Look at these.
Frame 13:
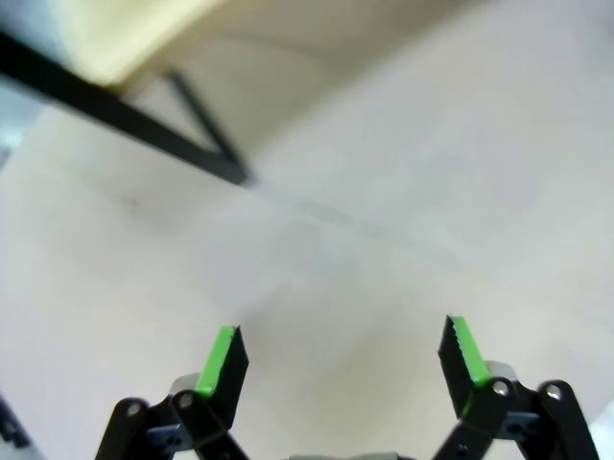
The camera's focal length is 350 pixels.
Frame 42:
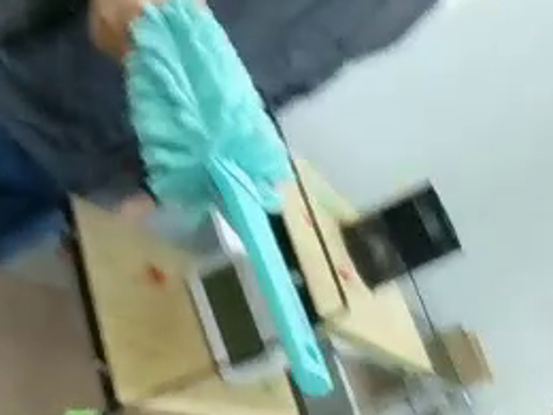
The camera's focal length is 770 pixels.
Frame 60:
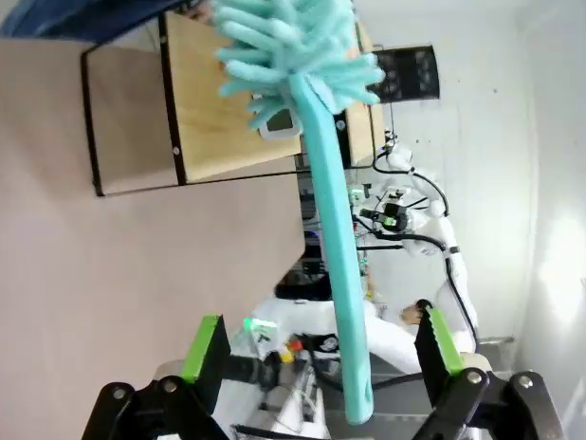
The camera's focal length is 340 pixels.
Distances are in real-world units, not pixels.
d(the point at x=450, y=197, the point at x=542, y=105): 141 centimeters
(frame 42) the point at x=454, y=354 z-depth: 306 centimeters
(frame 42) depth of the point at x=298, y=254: 56 centimeters
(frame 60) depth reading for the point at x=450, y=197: 343 centimeters
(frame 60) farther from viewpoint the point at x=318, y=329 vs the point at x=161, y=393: The point at x=318, y=329
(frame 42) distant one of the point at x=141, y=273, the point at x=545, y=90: The point at x=545, y=90
